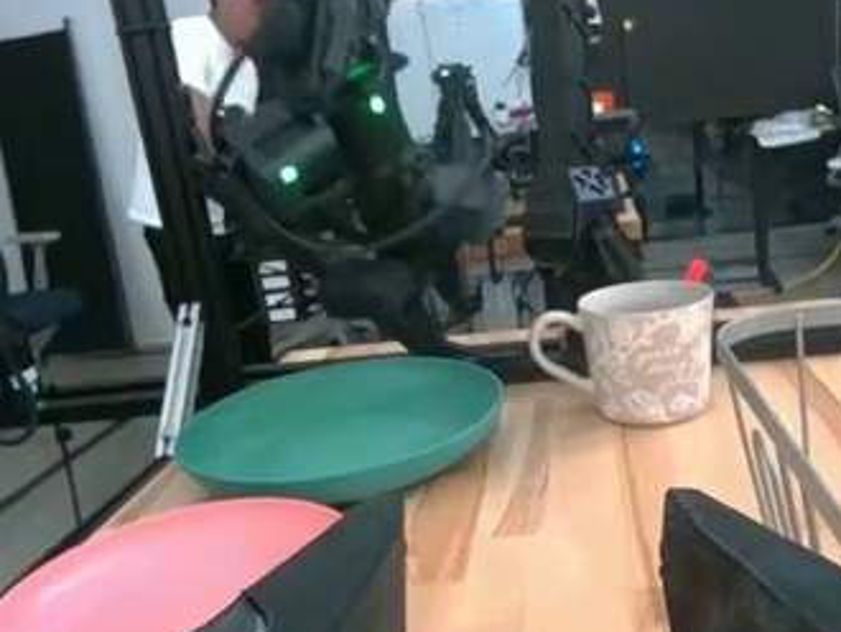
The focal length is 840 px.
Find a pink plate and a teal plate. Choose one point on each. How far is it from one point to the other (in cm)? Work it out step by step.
Pink plate: at (141, 584), depth ≈ 47.6 cm
Teal plate: at (345, 431), depth ≈ 68.7 cm
Gap in the image plane ≈ 11.3 cm
Depth gap = 68.7 − 47.6 = 21.1 cm
Straight-line distance = √(gap in the image plane² + depth gap²) = √(11.3² + 21.1²) = 23.9 cm
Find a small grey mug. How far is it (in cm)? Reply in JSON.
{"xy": [646, 319], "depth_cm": 60.1}
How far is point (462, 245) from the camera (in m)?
0.612
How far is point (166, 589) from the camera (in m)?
0.469
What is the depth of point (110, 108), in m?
3.875
